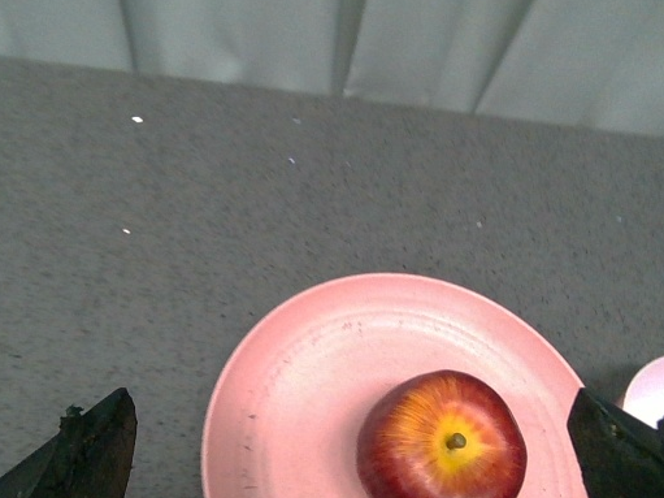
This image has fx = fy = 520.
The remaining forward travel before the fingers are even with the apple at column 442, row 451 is 4 inches.
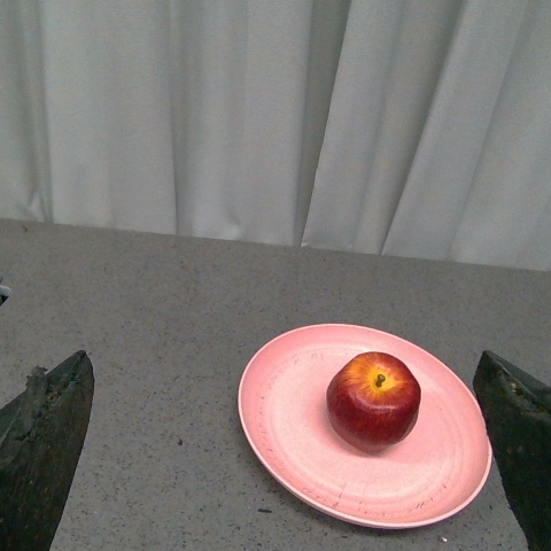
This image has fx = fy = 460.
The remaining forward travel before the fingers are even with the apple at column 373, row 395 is 8 inches.
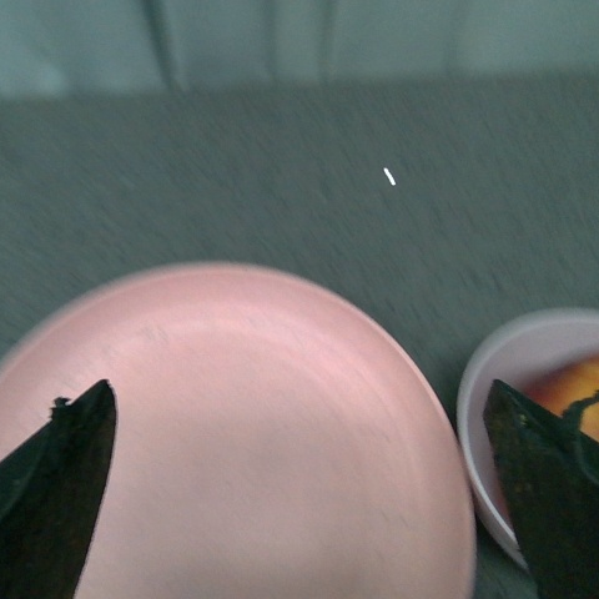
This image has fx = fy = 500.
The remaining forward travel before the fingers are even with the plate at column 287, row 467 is 3 inches.
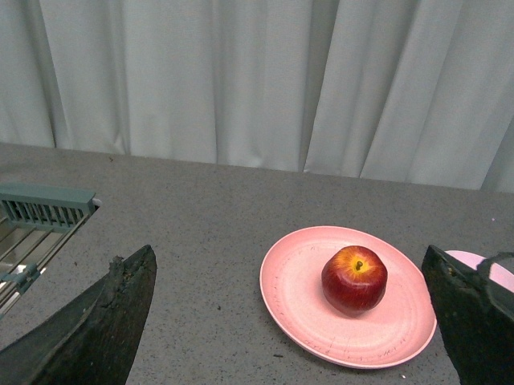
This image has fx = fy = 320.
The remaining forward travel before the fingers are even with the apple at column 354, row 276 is 8 inches.
